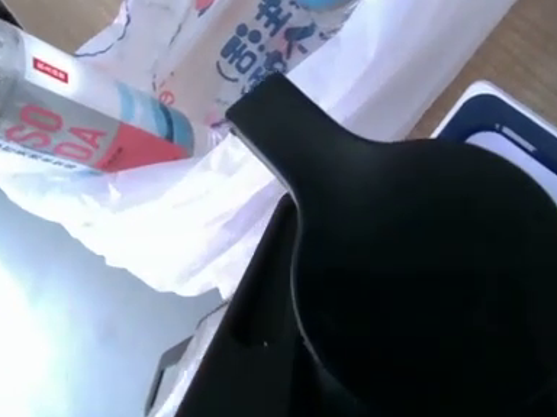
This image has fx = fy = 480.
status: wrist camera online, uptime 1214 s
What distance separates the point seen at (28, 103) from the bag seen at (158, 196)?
around 6.7 cm
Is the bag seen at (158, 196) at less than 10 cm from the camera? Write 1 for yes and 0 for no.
0
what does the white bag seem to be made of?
it looks like thin, crinkly plastic.
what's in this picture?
a large dark rounded object with a short neck-like end fills the lower right, in front of a crinkled white plastic bag, a can or bottle labelled soda, and part of what looks like a phone.
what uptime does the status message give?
the uptime is 1214 s.
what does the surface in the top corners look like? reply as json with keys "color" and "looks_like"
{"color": "brown", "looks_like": "wood"}
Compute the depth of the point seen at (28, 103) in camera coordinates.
around 22.5 cm
